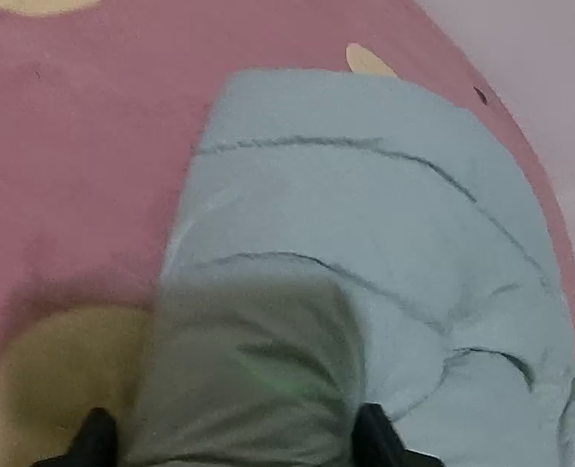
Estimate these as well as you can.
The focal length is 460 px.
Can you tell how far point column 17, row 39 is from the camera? approximately 13.3cm
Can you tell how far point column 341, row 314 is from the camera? approximately 12.2cm
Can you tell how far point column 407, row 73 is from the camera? approximately 40.6cm
